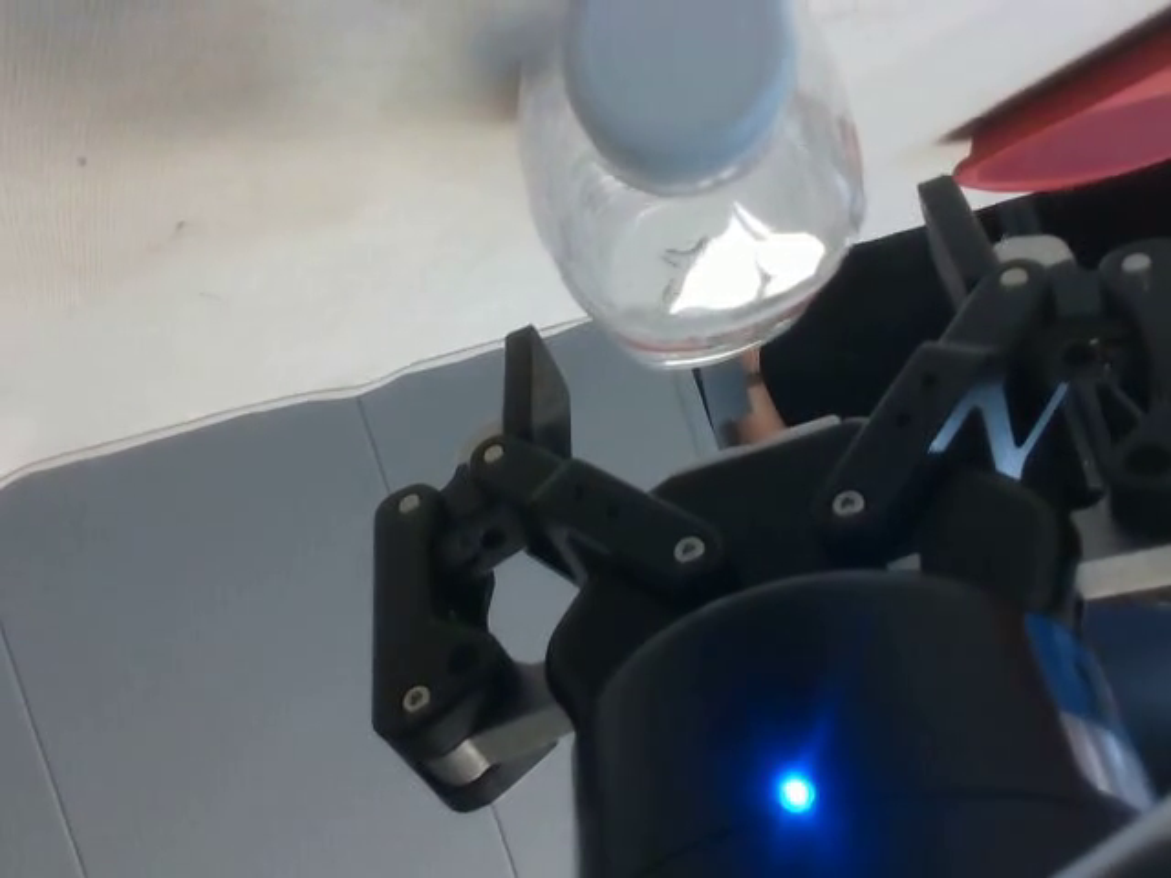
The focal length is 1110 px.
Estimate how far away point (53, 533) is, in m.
1.056
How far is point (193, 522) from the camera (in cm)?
109.8
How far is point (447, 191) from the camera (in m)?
0.291
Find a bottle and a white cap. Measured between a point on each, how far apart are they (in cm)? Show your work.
Bottle: pixel (692, 160), depth ~ 15.1 cm
White cap: pixel (681, 83), depth ~ 14.6 cm
Difference in the image plane ~ 0.9 cm
Depth difference = 15.1 - 14.6 = 0.5 cm
Distance = sqrt(difference in the image plane**2 + depth difference**2) = sqrt(0.9**2 + 0.5**2) = 1.0 cm
